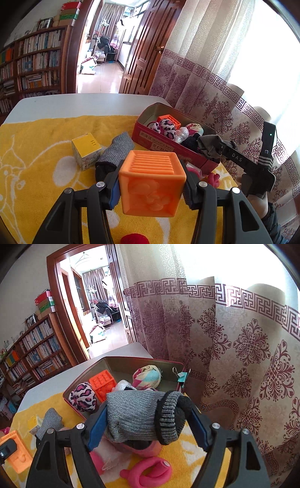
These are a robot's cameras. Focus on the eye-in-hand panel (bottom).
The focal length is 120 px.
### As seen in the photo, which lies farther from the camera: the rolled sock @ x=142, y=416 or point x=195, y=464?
Point x=195, y=464

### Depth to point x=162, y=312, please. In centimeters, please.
31.9 centimetres

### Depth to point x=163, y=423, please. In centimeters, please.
8.2 centimetres

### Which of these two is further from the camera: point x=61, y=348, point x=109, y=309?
Point x=109, y=309

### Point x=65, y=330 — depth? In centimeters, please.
120.8 centimetres

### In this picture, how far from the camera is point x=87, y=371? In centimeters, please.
29.0 centimetres

